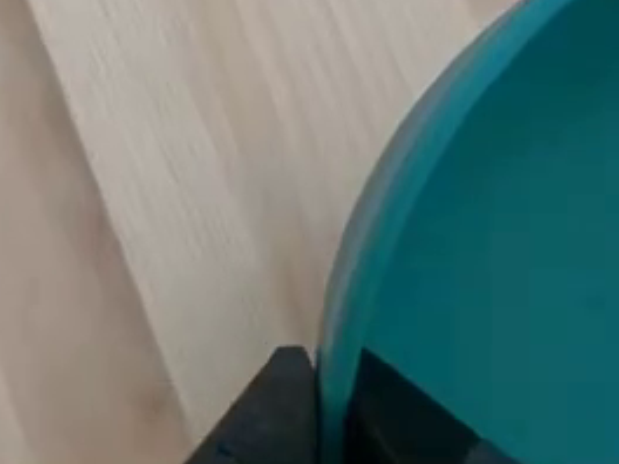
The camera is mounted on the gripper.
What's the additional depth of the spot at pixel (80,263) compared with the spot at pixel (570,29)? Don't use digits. twenty-one centimetres
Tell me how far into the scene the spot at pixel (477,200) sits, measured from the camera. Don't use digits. twelve centimetres
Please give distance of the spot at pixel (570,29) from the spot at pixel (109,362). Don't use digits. twenty-five centimetres
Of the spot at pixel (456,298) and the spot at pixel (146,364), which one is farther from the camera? the spot at pixel (146,364)
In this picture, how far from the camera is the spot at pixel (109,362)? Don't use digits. thirty-two centimetres
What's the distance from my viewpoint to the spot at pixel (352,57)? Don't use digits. twenty-one centimetres
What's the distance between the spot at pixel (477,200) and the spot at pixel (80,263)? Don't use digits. twenty-four centimetres
